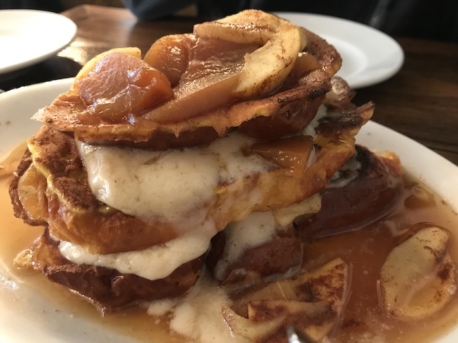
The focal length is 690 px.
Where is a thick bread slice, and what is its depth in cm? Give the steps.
Pixel: (229, 197)
Endpoints: (48, 208), (352, 153)
Apparent size = √((352 - 48)² + (208 - 153)²) = 309 px
Real size ≈ 11.5 cm
Depth = focal length · real size / apparent size = 690 · 11.5 / 309 = 25.7 cm
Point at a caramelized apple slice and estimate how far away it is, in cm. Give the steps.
Pixel: (293, 304)
Endpoints: (230, 328), (348, 285)
Apparent size = √((348 - 230)² + (328 - 285)²) = 126 px
Real size ≈ 4.7 cm
Depth = focal length · real size / apparent size = 690 · 4.7 / 126 = 25.7 cm
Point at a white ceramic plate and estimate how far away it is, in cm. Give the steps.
Pixel: (355, 48)
Endpoints: (277, 12), (396, 72)
Apparent size = √((396 - 277)² + (72 - 12)²) = 133 px
Real size ≈ 9.6 cm
Depth = focal length · real size / apparent size = 690 · 9.6 / 133 = 49.8 cm
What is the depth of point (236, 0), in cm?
65.6
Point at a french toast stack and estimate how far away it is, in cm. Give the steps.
Pixel: (185, 162)
Endpoints: (17, 259), (339, 65)
Apparent size = √((339 - 17)² + (259 - 65)²) = 376 px
Real size ≈ 14.0 cm
Depth = focal length · real size / apparent size = 690 · 14.0 / 376 = 25.7 cm
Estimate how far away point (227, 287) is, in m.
0.277
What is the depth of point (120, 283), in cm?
25.6
